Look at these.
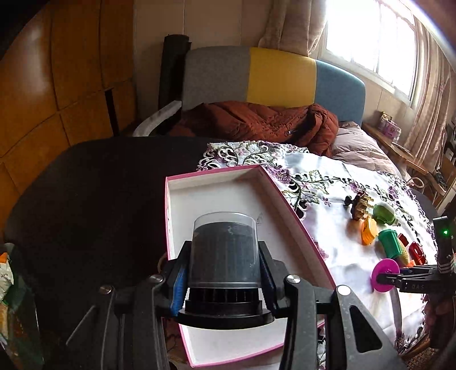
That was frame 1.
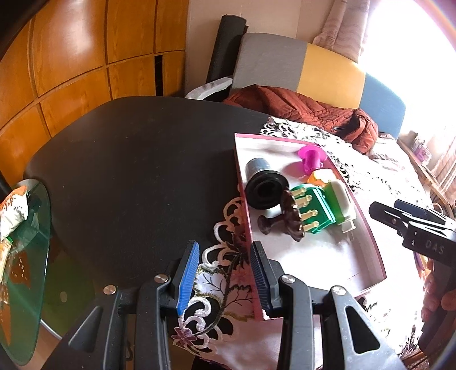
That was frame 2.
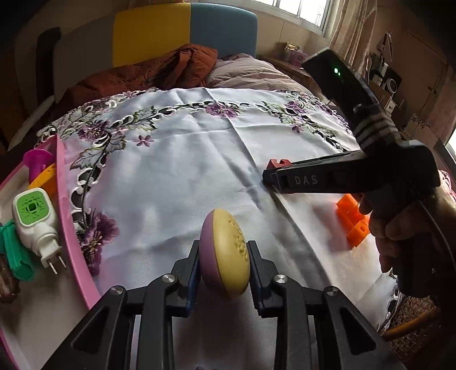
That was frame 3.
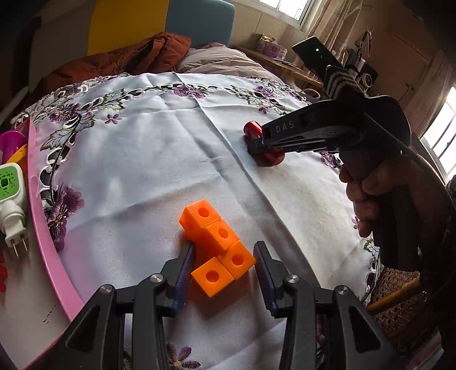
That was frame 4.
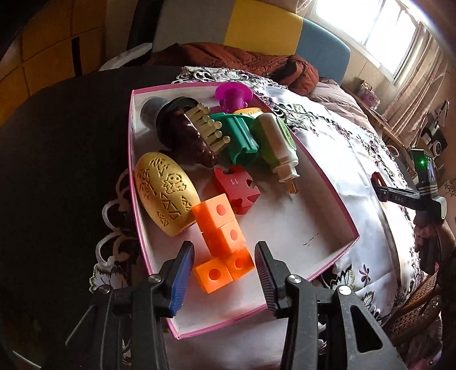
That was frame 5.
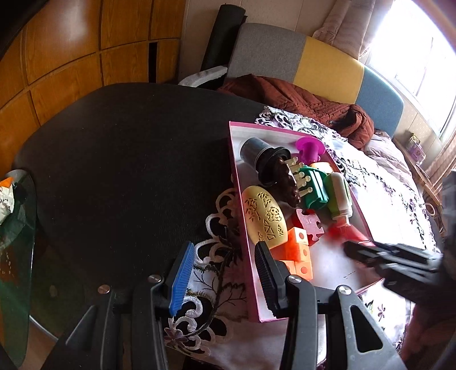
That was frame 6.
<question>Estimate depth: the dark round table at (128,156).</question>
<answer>24.7 centimeters</answer>
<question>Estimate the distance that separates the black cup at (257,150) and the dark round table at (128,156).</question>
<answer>19.9 centimeters</answer>
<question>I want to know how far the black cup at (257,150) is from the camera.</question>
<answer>22.4 centimeters</answer>
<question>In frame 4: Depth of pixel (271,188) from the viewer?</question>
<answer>18.5 centimeters</answer>
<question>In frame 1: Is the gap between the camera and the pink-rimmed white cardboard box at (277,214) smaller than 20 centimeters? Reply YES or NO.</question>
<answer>NO</answer>
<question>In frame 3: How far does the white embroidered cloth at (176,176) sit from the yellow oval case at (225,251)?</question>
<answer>11.9 centimeters</answer>
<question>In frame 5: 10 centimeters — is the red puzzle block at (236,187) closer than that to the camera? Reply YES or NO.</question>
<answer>NO</answer>
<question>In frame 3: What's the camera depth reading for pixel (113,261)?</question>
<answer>11.6 centimeters</answer>
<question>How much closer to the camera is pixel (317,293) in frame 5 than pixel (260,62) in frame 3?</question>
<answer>47.2 centimeters</answer>
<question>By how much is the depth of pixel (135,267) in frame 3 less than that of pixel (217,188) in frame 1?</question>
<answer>21.5 centimeters</answer>
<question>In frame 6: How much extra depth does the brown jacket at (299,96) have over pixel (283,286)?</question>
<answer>57.7 centimeters</answer>
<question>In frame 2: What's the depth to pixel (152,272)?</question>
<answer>17.1 centimeters</answer>
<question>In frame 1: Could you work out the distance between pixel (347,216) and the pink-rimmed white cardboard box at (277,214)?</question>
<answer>16.3 centimeters</answer>
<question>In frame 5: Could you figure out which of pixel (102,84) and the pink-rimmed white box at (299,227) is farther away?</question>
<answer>pixel (102,84)</answer>
